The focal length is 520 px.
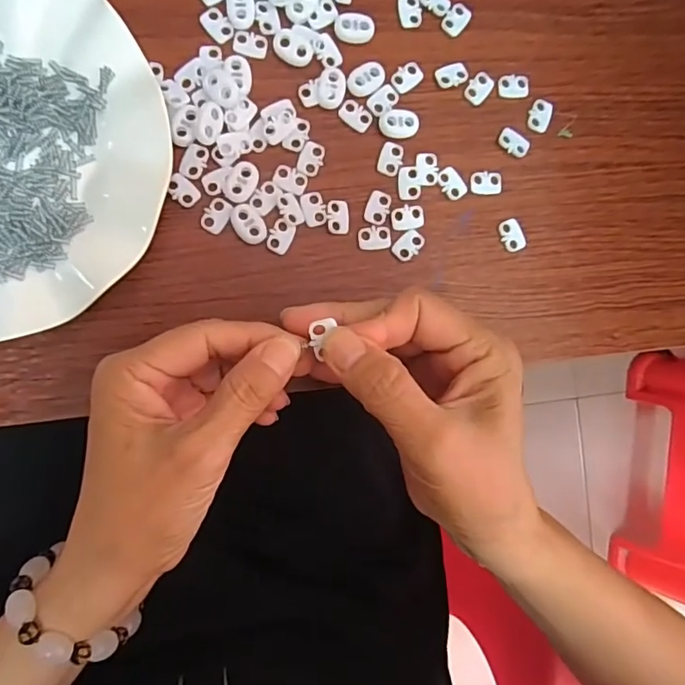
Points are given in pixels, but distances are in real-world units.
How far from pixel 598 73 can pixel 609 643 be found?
322 mm

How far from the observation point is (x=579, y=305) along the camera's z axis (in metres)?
0.326

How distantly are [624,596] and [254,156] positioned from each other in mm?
296

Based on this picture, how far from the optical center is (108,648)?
21.1cm

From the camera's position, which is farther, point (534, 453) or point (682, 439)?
point (534, 453)

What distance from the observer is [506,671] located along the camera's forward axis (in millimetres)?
397

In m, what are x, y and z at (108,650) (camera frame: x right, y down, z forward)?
(-0.097, 0.126, 0.210)

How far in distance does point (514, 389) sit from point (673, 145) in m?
0.232

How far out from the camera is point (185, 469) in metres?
0.191

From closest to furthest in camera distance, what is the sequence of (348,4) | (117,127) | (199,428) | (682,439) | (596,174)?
(199,428)
(117,127)
(348,4)
(596,174)
(682,439)

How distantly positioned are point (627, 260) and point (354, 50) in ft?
0.679

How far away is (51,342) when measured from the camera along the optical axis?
26.0 centimetres

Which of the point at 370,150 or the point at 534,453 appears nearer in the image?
the point at 370,150

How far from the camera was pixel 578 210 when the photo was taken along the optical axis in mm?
328

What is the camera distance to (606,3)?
335 millimetres

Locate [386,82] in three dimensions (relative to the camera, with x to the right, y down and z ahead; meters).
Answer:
(0.024, -0.149, 0.299)

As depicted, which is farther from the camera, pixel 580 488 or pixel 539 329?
pixel 580 488

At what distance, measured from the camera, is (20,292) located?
0.243m

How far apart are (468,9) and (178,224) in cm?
21.2

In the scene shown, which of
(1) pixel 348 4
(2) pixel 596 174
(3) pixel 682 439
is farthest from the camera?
(3) pixel 682 439

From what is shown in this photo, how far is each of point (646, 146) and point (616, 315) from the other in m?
0.108

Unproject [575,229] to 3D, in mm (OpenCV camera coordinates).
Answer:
(140, -69, 328)

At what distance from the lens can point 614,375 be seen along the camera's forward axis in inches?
35.67
